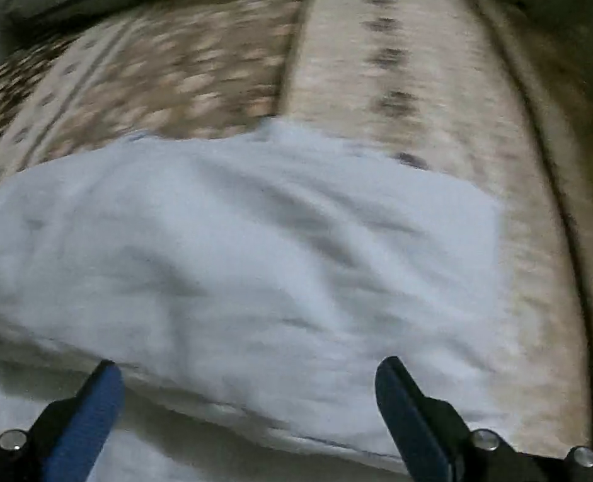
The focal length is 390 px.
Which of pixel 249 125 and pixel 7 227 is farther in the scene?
pixel 249 125

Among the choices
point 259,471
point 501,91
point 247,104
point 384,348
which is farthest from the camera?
point 247,104

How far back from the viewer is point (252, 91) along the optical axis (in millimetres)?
474

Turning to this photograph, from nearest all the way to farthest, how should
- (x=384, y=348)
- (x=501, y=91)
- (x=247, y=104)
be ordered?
(x=384, y=348)
(x=501, y=91)
(x=247, y=104)

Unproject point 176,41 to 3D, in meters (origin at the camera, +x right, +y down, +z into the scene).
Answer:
(-0.205, -0.363, 0.612)

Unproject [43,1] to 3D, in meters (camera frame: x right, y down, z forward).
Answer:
(-0.698, -0.713, 0.786)

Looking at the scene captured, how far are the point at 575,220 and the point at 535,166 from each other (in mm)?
69

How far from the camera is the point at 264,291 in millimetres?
168

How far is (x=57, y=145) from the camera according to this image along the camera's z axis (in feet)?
1.696

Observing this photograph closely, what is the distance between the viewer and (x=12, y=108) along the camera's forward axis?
2.170 ft

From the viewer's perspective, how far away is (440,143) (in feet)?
1.207

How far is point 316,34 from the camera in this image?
53.1 centimetres

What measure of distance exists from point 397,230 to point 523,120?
0.276m

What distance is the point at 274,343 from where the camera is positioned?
0.158m

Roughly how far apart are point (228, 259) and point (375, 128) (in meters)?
0.280

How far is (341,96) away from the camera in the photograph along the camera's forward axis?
0.441m

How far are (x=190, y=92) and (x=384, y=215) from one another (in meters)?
0.398

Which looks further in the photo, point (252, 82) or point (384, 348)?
point (252, 82)

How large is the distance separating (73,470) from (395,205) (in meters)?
0.195

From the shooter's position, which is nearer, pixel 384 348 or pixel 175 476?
pixel 384 348

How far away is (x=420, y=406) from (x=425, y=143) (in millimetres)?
335

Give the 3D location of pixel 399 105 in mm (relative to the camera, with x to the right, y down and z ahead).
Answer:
(119, -153, 413)

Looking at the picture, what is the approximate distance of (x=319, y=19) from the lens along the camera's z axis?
1.833ft
